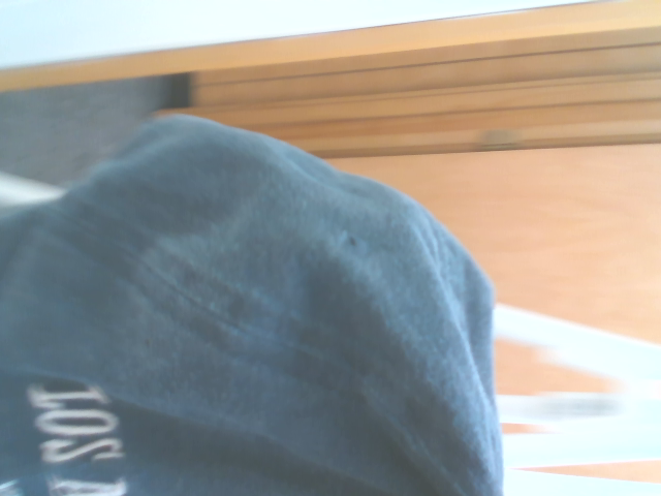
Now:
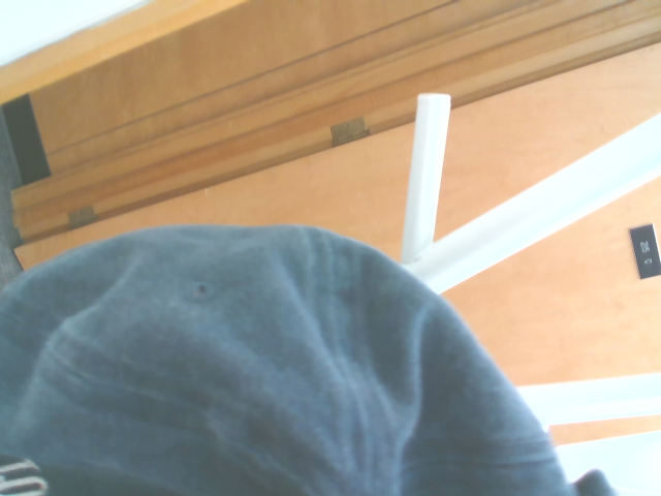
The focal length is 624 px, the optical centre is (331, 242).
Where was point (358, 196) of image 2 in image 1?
[492, 203]
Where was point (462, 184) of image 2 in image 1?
[597, 217]
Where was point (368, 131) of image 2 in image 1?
[517, 145]
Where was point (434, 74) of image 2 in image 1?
[598, 109]
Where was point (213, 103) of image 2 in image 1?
[370, 80]
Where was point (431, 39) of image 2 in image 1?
[604, 75]
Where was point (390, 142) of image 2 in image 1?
[539, 160]
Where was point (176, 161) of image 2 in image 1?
[320, 125]
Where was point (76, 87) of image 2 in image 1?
hidden
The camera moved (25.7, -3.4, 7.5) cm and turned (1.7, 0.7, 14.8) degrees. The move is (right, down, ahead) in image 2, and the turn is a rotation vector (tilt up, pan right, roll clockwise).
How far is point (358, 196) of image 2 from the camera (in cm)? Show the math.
Match in image 1: (492, 203)
Lens distortion: small
With the camera's turn undone = (492, 203) rotated by (-1.7, -0.7, -14.8) degrees = (471, 183)
Parallax in x = 471 - 358 = 113 px
Pixels from centre = 471 - 331 = 140 px
Depth = (focal length * move right - pixels from centre * move ahead) / parallax = (624 * 25.7 - 140 * 7.5) / 113 = (16036.8 - 1050) / 113 = 14986.8 / 113 = 132.6 cm
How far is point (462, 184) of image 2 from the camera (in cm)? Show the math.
Match in image 1: (597, 217)
Lens distortion: small
With the camera's turn undone = (597, 217) rotated by (-1.7, -0.7, -14.8) degrees = (575, 170)
Parallax in x = 575 - 462 = 113 px
Pixels from centre = 575 - 331 = 244 px
Depth = (focal length * move right - pixels from centre * move ahead) / parallax = (624 * 25.7 - 244 * 7.5) / 113 = (16036.8 - 1830) / 113 = 14206.8 / 113 = 125.7 cm
